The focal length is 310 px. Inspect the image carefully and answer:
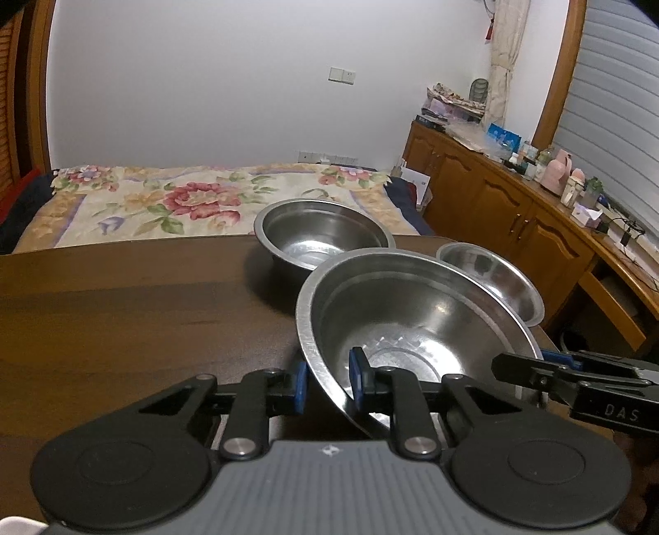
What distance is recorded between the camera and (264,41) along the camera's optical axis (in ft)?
4.216

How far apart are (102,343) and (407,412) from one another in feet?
0.714

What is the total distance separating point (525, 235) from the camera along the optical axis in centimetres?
115.1

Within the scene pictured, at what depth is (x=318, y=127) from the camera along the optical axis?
175.7 cm

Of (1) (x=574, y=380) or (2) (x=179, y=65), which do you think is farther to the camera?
(2) (x=179, y=65)

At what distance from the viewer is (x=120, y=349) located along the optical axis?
0.597 ft

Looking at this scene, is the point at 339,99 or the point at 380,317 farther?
the point at 339,99

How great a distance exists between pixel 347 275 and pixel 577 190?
145.5cm

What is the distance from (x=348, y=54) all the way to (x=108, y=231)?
5.362ft

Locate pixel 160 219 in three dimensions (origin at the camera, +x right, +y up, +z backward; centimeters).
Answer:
(-48.8, 19.5, -76.1)

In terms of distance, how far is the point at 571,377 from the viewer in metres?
0.127

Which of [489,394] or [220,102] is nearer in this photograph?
[489,394]

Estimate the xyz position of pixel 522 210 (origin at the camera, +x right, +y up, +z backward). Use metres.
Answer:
(0.838, 0.344, -1.153)

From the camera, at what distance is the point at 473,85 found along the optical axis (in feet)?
5.568

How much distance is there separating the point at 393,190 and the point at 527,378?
1.132 m

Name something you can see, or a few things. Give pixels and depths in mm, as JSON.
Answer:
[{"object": "dark wooden table", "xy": [123, 313], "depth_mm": 206}, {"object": "large bowl", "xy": [416, 325], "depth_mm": 240}, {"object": "smaller bowl", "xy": [490, 276], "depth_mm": 340}, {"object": "medium bowl", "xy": [323, 237], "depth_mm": 330}, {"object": "floral cover", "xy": [173, 202], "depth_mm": 846}]

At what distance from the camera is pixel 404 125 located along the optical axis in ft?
6.147

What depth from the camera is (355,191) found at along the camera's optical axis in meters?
1.131
